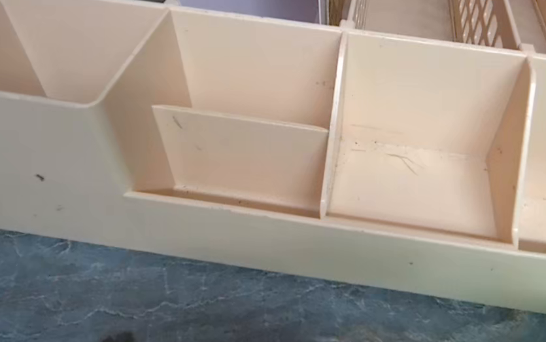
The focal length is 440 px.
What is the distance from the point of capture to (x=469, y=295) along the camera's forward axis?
198 mm

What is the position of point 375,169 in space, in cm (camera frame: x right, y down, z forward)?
(5.2, -0.1, 21.8)

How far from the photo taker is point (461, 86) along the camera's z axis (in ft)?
0.611

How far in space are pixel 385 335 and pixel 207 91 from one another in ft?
0.450

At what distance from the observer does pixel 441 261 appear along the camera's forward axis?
0.183m

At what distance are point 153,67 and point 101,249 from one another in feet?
0.307

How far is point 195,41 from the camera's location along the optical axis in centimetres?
20.9

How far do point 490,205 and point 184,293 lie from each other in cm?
14.8

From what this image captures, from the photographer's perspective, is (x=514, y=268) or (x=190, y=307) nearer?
(x=514, y=268)

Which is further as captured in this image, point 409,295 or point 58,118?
point 409,295

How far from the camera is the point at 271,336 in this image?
20.8 centimetres

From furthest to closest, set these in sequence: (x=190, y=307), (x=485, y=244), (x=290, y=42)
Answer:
(x=190, y=307), (x=290, y=42), (x=485, y=244)

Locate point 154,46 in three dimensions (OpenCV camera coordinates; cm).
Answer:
(-4.9, -5.1, 19.5)

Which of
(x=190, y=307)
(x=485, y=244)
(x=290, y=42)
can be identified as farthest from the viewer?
(x=190, y=307)

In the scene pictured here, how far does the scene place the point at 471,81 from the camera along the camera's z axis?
18.2 cm

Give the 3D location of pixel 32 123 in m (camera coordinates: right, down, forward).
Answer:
(-0.085, -0.018, 0.178)

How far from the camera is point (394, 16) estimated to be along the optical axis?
0.357 meters

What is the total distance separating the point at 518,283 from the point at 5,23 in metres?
0.259

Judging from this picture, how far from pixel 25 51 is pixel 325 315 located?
0.624ft

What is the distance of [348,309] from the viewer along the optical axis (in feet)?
0.691

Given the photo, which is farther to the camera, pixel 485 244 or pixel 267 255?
pixel 267 255

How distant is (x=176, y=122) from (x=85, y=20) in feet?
0.209

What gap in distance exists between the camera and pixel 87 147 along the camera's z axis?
18.1cm
